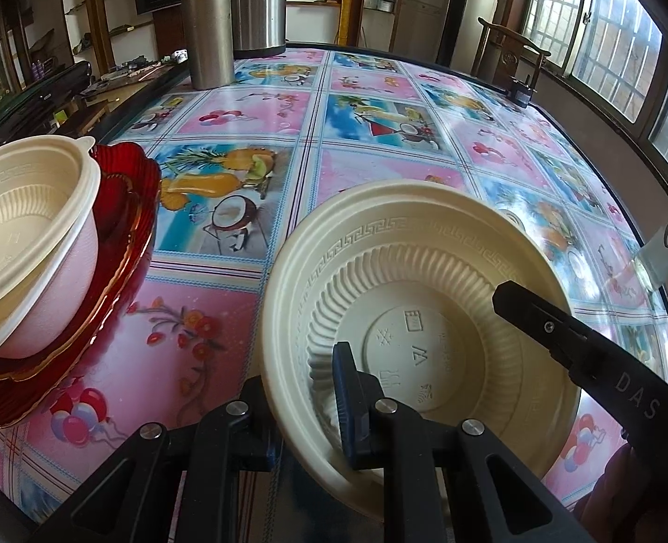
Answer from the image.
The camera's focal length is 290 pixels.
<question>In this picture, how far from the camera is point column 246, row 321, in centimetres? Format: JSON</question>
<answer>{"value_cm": 13}</answer>
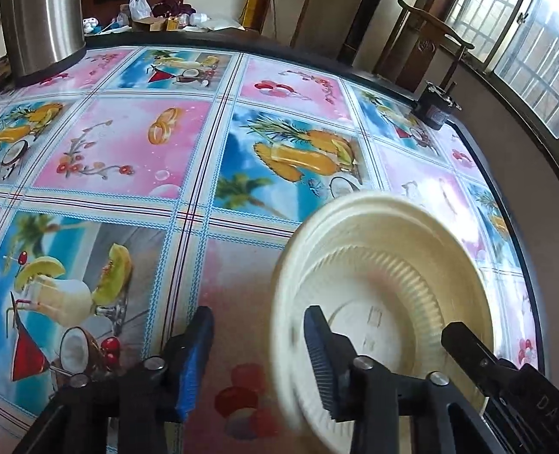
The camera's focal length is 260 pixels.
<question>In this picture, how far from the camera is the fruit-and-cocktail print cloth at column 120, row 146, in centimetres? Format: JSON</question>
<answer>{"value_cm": 15}</answer>
